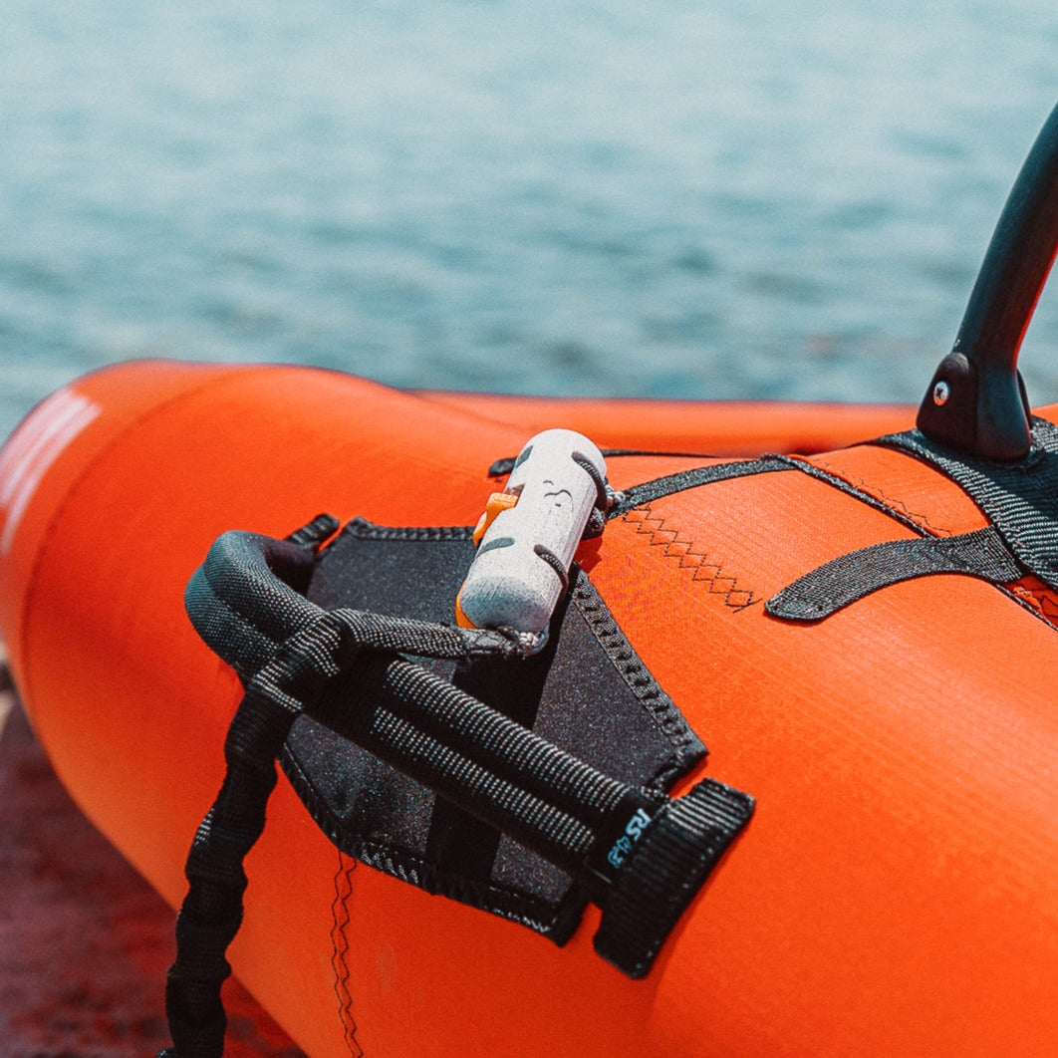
Prompt: What is the depth value of the black webbing strap near (893, 569)?
A: 29.3 centimeters
B: 92.7 centimeters
C: 52.1 centimeters
D: 16.5 centimeters
Response: B

Prompt: How far is the white cylindrical tool near (532, 533) located from pixel (594, 661)?
A: 9.1 centimeters
B: 6.3 centimeters
Response: B

Prompt: I need the actual distance from the textured neoprene pad near (530, 694) to the black webbing strap near (893, 569), not the on-screen one.
A: 25.8 centimeters
B: 17.3 centimeters
Response: B

Prompt: distance camera pixel (962, 660)
A: 386.2 centimeters
B: 184.4 centimeters
C: 88.0 centimeters
Response: C

